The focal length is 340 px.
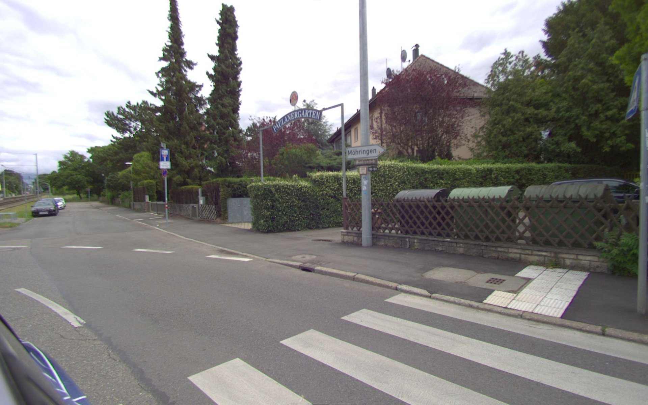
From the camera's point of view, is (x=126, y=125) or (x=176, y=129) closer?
(x=176, y=129)

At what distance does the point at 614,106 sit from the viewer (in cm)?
1628

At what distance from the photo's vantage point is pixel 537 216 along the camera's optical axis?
6.29 meters

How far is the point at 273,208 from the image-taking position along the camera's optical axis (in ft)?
43.5

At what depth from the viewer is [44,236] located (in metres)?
14.7

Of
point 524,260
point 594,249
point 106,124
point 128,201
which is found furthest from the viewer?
point 106,124

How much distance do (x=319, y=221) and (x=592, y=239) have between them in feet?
29.8

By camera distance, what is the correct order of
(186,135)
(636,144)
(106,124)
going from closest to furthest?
(636,144)
(186,135)
(106,124)

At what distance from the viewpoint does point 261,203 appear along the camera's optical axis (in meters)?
13.2

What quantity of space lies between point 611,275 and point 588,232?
29.7 inches

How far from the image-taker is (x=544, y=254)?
611cm

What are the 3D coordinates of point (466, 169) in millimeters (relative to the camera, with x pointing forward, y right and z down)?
(14754, 6484, -1360)

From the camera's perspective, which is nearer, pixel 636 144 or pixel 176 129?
pixel 636 144

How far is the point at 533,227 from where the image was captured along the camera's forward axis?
630cm

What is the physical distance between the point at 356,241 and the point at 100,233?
13.1 meters

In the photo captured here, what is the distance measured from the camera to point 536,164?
15690 millimetres

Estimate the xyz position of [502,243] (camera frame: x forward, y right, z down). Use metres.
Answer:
(6.64, 3.63, 0.80)

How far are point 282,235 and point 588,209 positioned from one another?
886 centimetres

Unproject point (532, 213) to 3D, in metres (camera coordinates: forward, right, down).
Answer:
(6.26, 3.97, 0.22)

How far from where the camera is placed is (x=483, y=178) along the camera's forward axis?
1517 cm

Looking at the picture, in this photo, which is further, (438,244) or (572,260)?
(438,244)

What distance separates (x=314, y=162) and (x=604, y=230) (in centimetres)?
1383

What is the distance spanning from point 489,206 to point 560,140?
12939 mm
